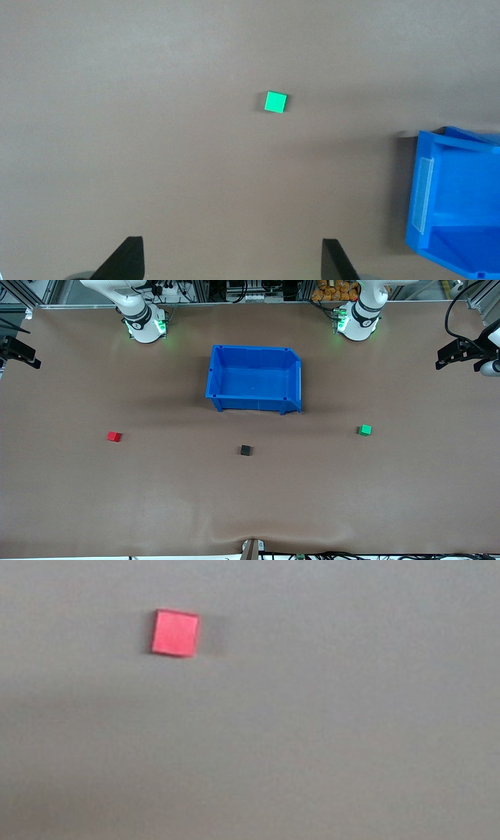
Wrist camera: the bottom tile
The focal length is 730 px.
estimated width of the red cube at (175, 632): 39 mm
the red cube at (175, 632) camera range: 627 mm
